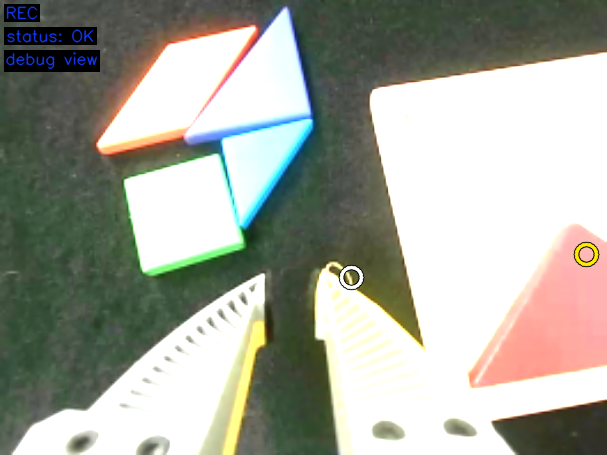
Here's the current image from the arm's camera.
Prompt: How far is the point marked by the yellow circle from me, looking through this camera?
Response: 0.147 m

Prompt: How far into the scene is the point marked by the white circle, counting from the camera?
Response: 0.152 m

